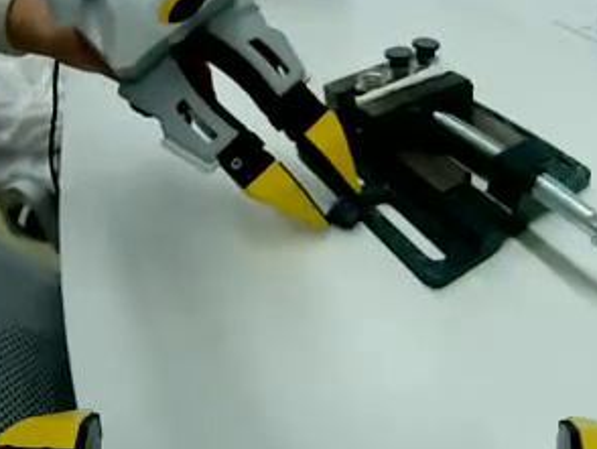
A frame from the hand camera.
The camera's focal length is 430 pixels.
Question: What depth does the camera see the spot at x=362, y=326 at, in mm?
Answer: The spot at x=362, y=326 sits about 194 millimetres away.

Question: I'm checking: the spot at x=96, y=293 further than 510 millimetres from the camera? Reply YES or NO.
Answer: NO

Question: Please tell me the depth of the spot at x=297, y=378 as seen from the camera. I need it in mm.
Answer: The camera is 181 millimetres from the spot at x=297, y=378.

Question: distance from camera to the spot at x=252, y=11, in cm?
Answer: It's 20.9 centimetres away.

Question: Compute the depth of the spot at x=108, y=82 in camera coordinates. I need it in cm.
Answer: I'd estimate 52.7 centimetres.

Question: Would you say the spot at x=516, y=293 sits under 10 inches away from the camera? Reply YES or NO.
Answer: YES

